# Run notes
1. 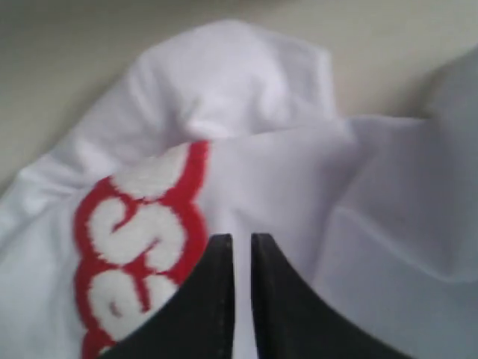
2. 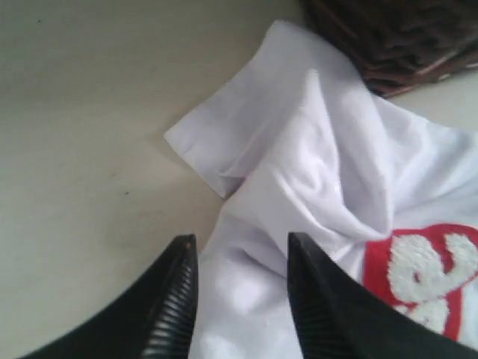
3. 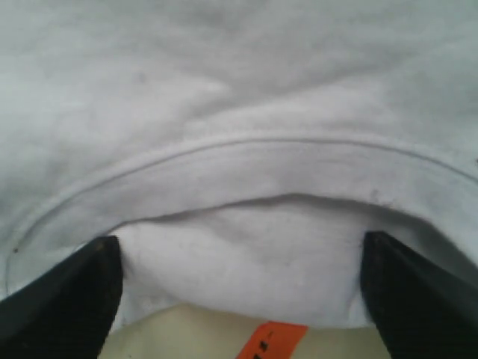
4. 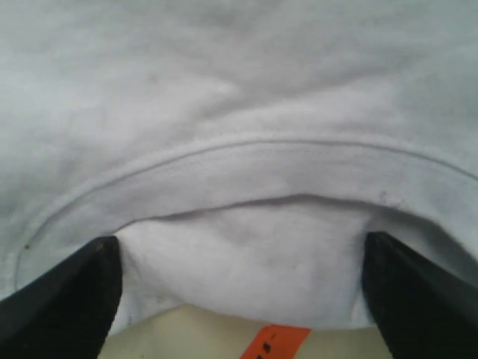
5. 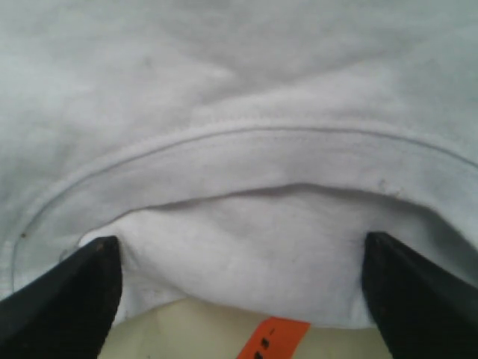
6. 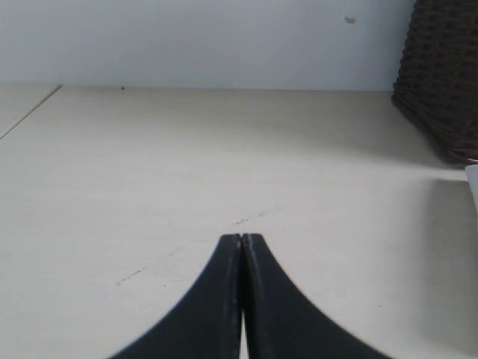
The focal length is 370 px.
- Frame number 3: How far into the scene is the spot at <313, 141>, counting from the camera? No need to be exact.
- 0.10 m
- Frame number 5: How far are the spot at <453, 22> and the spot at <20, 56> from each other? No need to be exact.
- 0.12 m
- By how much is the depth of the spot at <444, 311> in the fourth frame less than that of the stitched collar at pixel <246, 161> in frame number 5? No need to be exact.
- 0.03 m
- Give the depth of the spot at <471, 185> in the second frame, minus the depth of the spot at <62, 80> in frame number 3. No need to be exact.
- 0.12 m
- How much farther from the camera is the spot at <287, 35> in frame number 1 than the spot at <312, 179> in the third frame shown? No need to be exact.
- 0.12 m
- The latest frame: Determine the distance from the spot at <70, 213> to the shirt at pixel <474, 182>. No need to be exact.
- 0.45 m
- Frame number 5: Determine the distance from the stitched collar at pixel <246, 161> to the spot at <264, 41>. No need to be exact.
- 0.03 m
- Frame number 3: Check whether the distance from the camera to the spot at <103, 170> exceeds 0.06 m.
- yes
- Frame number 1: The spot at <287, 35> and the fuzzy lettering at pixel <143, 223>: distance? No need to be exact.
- 0.14 m
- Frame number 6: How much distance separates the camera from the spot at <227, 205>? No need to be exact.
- 0.41 m
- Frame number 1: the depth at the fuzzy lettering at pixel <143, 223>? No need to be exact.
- 0.22 m
